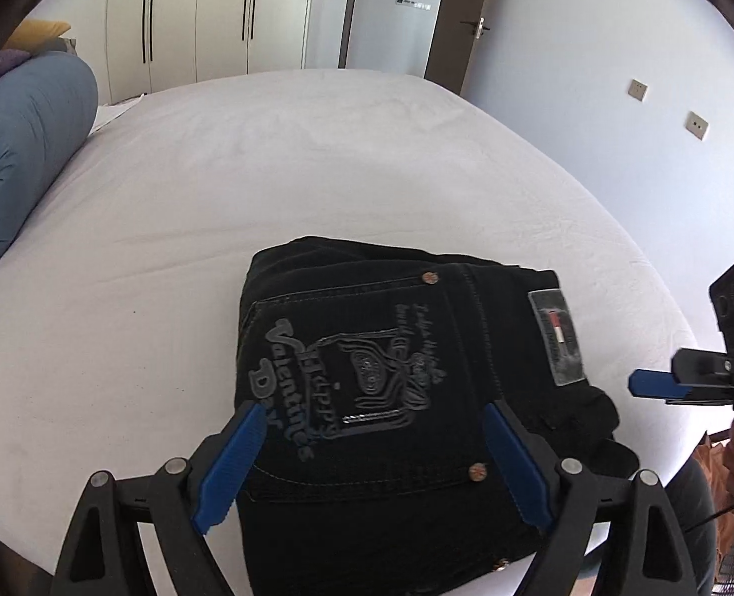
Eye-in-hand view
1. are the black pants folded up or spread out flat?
folded up
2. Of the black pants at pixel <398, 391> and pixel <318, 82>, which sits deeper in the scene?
pixel <318, 82>
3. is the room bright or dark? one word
bright
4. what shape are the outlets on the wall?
roughly square
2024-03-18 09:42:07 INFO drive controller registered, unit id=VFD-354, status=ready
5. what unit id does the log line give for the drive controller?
VFD-354
